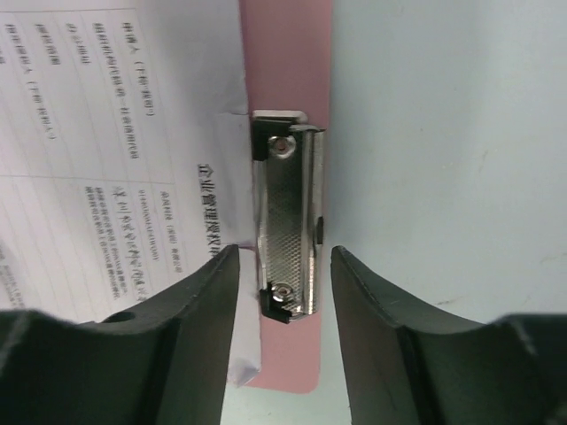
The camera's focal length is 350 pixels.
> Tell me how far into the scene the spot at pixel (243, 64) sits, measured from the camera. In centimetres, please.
12.8 centimetres
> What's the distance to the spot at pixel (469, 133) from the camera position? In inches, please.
5.0 inches
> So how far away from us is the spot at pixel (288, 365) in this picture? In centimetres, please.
19.3 centimetres
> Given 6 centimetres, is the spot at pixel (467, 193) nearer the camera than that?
no
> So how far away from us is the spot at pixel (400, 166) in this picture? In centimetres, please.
13.7 centimetres
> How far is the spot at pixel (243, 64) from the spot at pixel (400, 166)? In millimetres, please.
72 millimetres
